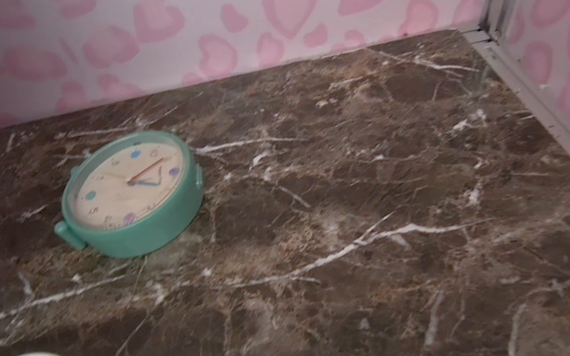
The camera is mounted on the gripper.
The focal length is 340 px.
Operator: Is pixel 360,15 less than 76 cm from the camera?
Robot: yes
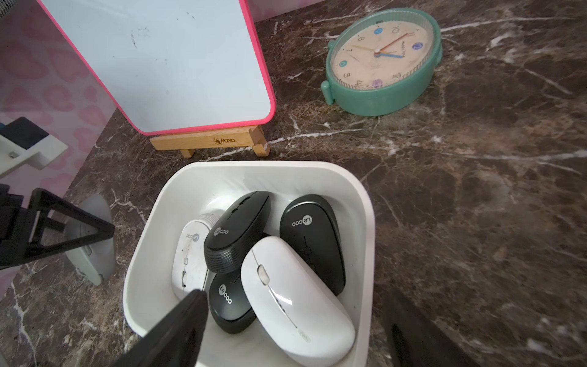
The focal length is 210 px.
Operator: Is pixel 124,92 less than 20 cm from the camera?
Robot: no
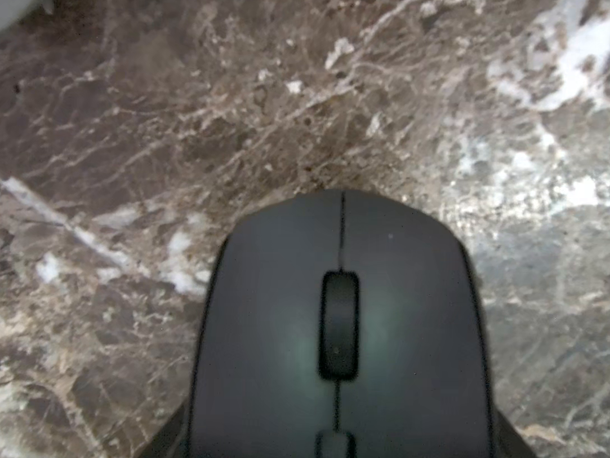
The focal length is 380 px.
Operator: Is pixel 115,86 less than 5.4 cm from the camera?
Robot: no
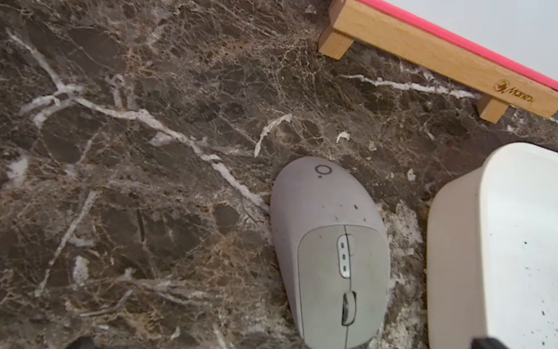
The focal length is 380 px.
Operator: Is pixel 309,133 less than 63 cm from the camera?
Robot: yes
